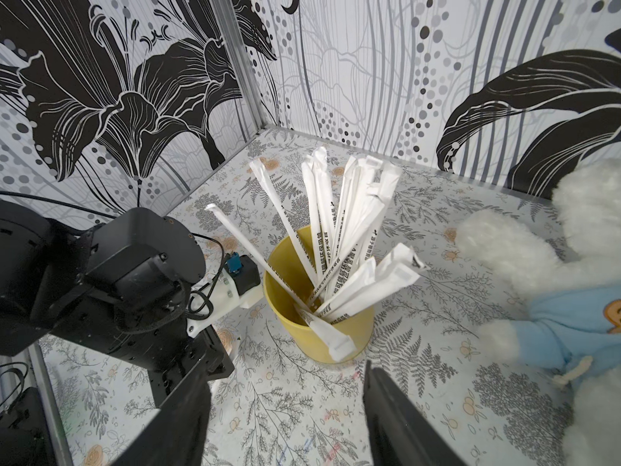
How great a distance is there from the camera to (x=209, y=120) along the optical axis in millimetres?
696

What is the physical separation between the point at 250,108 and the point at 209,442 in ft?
2.495

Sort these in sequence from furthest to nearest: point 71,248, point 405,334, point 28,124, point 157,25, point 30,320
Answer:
point 157,25 > point 28,124 > point 405,334 > point 71,248 > point 30,320

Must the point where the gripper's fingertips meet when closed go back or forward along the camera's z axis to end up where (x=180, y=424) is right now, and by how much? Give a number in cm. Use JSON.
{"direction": "back", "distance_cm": 2.8}

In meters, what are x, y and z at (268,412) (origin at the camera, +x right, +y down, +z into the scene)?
(-0.056, 0.218, 0.334)

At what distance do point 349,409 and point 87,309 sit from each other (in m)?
0.297

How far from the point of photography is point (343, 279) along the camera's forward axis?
0.918 feet

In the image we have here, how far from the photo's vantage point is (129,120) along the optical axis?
1.791 ft

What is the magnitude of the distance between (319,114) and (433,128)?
275 millimetres

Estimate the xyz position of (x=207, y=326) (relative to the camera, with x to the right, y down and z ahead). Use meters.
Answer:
(-0.105, 0.089, 0.256)

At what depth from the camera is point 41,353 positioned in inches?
17.27

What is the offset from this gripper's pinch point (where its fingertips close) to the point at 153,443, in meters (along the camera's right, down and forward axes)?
(-0.029, -0.004, -0.037)

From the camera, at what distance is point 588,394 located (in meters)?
0.259

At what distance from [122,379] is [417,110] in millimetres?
675

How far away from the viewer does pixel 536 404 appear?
303 mm

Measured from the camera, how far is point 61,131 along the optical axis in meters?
0.463

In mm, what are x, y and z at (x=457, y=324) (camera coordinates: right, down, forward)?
(191, 113, 363)

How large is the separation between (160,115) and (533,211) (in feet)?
2.488

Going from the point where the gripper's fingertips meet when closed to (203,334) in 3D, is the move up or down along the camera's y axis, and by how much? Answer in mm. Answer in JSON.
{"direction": "down", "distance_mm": 45}

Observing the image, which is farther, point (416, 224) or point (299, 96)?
point (299, 96)

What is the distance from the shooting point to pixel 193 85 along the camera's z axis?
62.7cm

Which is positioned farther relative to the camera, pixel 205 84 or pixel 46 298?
pixel 205 84

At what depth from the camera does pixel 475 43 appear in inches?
15.92

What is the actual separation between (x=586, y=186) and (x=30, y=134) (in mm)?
838

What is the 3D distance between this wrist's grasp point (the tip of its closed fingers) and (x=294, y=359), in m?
0.298

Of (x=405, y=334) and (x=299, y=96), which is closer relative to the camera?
(x=405, y=334)

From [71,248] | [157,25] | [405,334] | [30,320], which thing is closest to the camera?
[30,320]
